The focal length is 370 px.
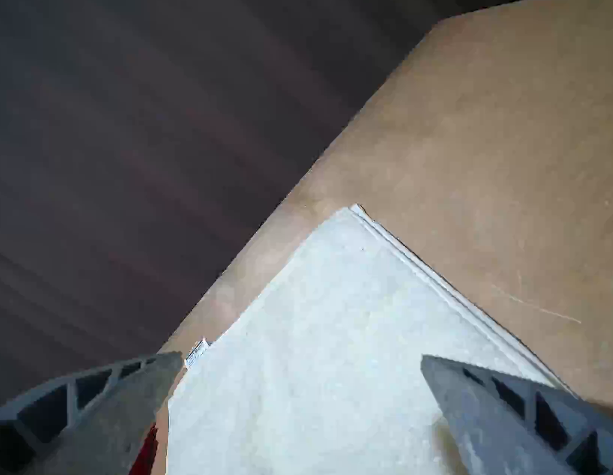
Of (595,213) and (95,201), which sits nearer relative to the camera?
(595,213)

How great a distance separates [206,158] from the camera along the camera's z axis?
3.399ft

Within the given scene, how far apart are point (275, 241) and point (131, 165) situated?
703mm

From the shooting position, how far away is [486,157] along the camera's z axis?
0.900 feet

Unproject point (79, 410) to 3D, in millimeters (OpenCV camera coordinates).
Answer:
(-47, 35, 68)

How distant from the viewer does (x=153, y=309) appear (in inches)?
45.86

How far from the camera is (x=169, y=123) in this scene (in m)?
0.980

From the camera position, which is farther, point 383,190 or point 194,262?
point 194,262

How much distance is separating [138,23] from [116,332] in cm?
93.4

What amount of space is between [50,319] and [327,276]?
1168 millimetres

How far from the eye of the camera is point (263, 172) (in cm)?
108.3

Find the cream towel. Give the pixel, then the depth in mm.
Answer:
(309, 431), 224 mm

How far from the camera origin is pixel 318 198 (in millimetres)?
473

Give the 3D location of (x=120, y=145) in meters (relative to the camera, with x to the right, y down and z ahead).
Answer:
(-0.514, -0.258, 0.974)

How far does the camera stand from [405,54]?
1038 millimetres

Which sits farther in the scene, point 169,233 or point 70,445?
point 169,233

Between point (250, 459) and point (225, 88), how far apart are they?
0.942m

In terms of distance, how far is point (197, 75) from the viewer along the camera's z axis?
0.949 m
